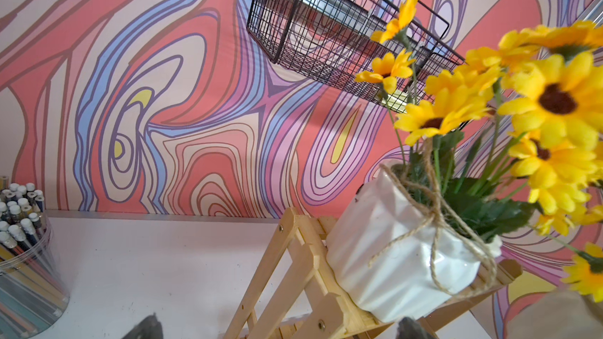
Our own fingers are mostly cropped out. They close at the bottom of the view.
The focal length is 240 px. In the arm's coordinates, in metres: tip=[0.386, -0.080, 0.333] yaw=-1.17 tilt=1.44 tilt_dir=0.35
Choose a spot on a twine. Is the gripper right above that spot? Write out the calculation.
Twine: at (474, 244)
Spot straight below the gripper: below the picture
Error right in the picture ≈ 0.102 m
Error up in the picture ≈ 0.043 m
Picture right, in the arm's axes = (cos(yaw), sin(yaw)) = (cos(-1.17), sin(-1.17)) = (0.390, -0.921)
Picture up, in the arm's axes = (-sin(yaw), cos(yaw)) = (0.921, 0.390)
Move = error right × picture right + error up × picture up = 0.102 × (0.390, -0.921) + 0.043 × (0.921, 0.390) = (0.079, -0.077) m
New position = tip + move = (0.386, -0.080) + (0.079, -0.077) = (0.465, -0.157) m
Length of the move = √(0.079² + (-0.077)²) = 0.110 m
Lined up (within 0.02 m)? 0.110 ≥ 0.02, so no
